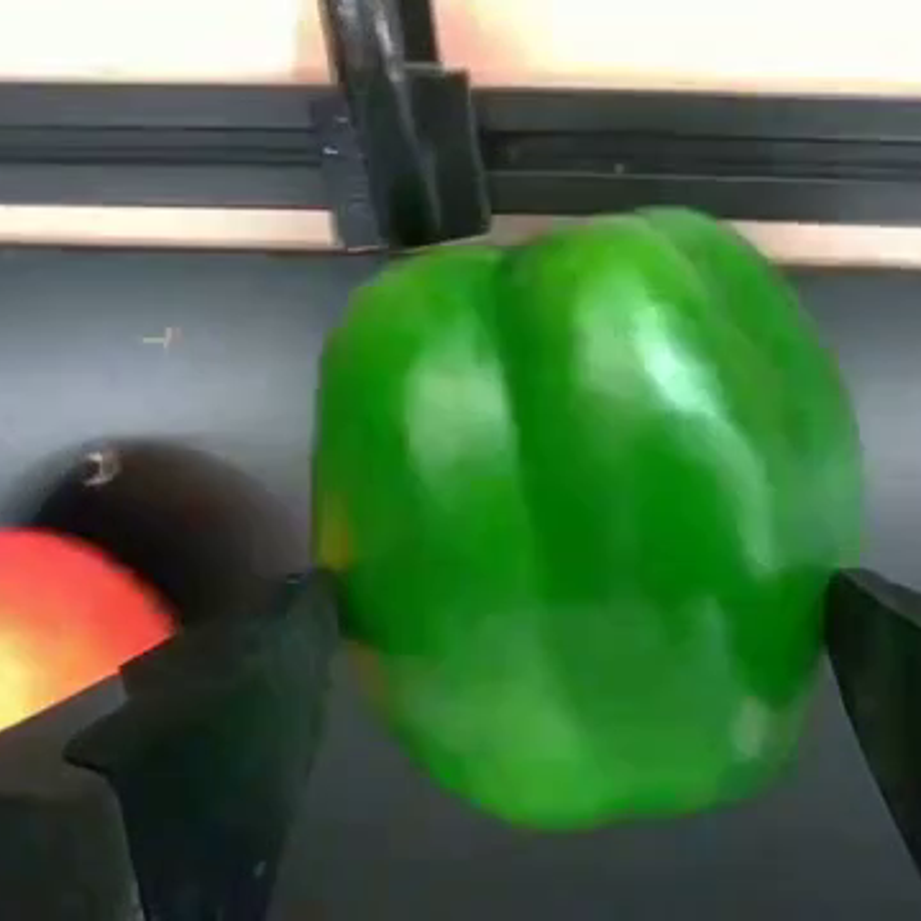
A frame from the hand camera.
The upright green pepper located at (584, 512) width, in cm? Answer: 7.4 cm.
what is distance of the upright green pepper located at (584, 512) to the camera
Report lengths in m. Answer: 0.097 m.
